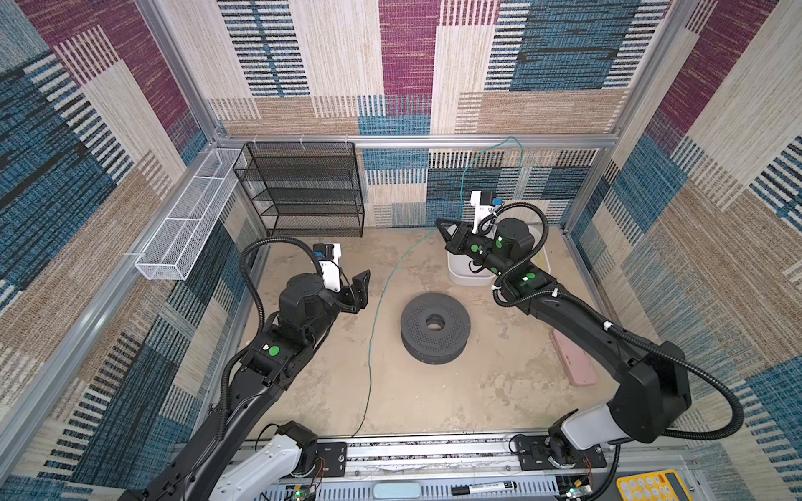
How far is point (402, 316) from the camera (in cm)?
92.3
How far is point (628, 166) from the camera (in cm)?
94.7
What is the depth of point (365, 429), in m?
0.792
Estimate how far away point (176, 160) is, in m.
0.803
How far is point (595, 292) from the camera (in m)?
1.107
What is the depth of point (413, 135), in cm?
98.3
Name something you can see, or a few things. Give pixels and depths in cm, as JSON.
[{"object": "black perforated cable spool", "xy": [445, 345], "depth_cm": 86.1}, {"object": "black wire mesh shelf", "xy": [295, 189], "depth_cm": 112.7}, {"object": "white wire mesh basket", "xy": [165, 256], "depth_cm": 70.2}]
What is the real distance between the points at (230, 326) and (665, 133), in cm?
135.5
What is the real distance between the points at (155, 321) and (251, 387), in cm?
44.2
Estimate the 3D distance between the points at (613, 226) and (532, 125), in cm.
41.7
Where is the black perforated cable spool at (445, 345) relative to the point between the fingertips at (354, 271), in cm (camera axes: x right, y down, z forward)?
22.2, 20.7, 16.2
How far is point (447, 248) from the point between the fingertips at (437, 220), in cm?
9.8
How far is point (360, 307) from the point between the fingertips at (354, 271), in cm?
10.2
